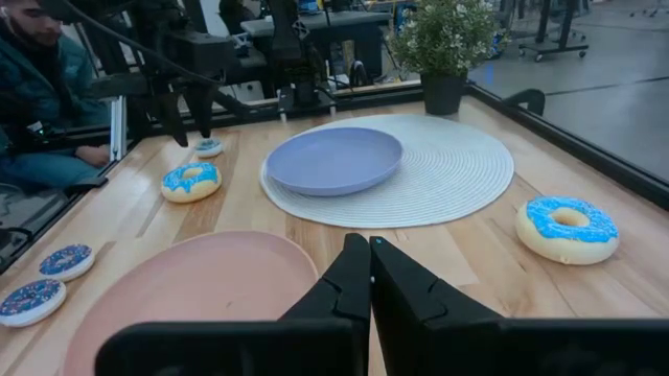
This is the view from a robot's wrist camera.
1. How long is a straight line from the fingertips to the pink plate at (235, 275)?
About 0.250 metres from the pink plate at (235, 275).
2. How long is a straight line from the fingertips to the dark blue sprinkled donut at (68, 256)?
About 0.400 metres from the dark blue sprinkled donut at (68, 256).
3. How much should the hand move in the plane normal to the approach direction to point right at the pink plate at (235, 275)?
The in-plane displacement from the gripper axis to the pink plate at (235, 275) amounts to 0.107 metres to the left and 0.135 metres down.
